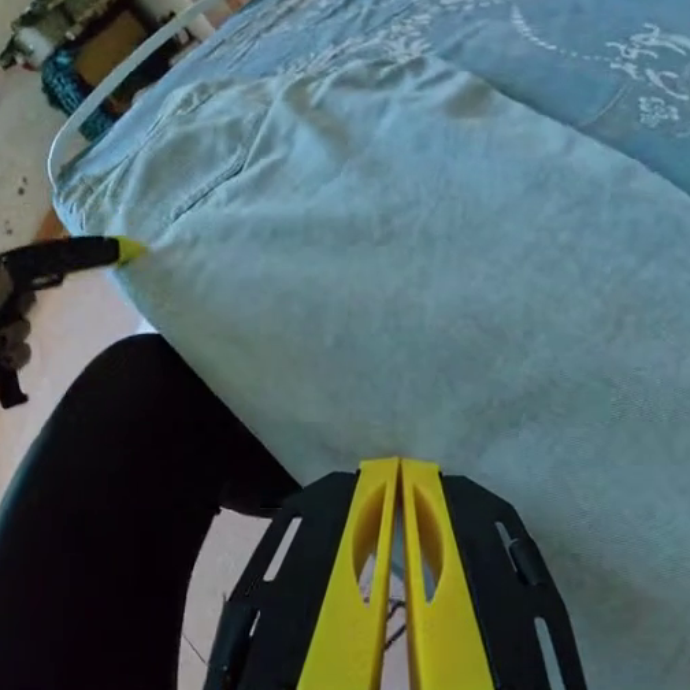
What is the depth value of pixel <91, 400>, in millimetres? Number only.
387
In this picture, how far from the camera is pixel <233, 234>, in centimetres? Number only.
51.2
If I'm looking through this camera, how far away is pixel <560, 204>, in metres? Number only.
0.342
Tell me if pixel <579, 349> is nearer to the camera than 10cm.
No
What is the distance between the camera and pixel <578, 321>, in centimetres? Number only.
29.0
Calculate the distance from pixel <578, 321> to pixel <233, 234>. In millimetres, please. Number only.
420
